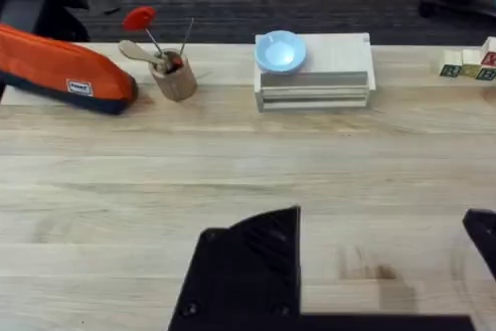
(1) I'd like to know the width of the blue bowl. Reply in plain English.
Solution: The blue bowl: about 7.9 cm.
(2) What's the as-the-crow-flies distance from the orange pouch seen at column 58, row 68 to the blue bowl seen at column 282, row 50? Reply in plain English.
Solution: Around 33.7 cm.
